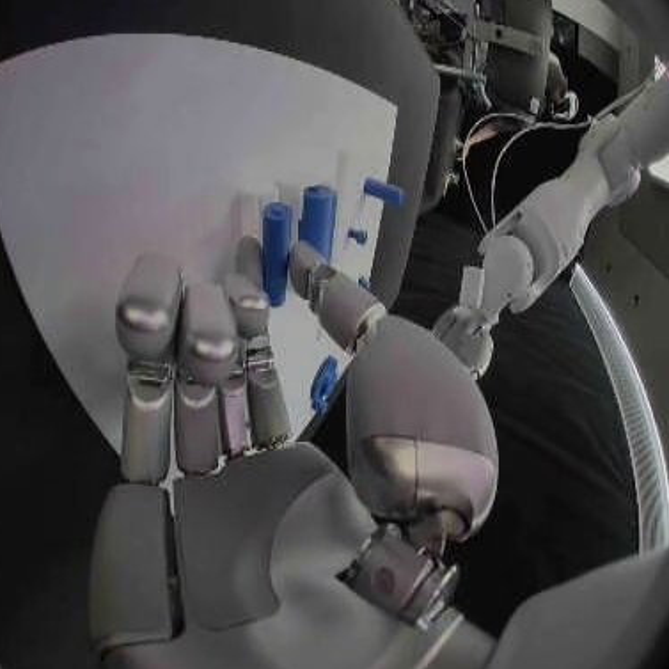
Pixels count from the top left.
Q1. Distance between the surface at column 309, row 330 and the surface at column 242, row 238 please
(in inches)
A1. Looks like 5.5 inches.

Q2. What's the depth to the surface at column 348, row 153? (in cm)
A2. That's 19.4 centimeters.

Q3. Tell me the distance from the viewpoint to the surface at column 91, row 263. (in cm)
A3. 5.8 centimeters from the camera.

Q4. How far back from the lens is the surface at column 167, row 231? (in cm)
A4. About 8.6 centimeters from the camera.

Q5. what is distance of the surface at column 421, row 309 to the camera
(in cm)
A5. Depth: 143.5 centimeters.

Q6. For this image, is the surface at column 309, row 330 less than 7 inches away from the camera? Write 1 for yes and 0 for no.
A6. 0

